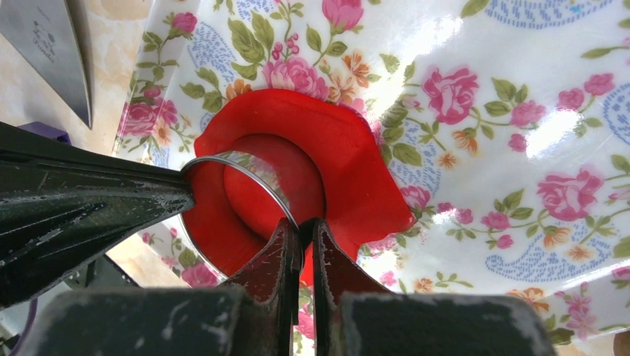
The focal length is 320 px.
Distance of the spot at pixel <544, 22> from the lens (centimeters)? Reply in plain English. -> The depth of the spot at pixel <544, 22> is 9.3 cm.
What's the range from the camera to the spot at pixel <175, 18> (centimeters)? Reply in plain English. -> The depth of the spot at pixel <175, 18> is 14.4 cm.
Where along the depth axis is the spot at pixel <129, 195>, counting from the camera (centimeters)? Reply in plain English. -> In this image, the depth of the spot at pixel <129, 195> is roughly 12.8 cm.
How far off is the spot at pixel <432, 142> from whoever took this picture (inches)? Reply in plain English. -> The distance from the camera to the spot at pixel <432, 142> is 4.9 in.
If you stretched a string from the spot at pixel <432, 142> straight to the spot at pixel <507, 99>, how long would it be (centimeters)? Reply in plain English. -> Taking depth into account, the spot at pixel <432, 142> and the spot at pixel <507, 99> are 2.8 cm apart.
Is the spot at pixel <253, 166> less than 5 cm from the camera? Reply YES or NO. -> NO
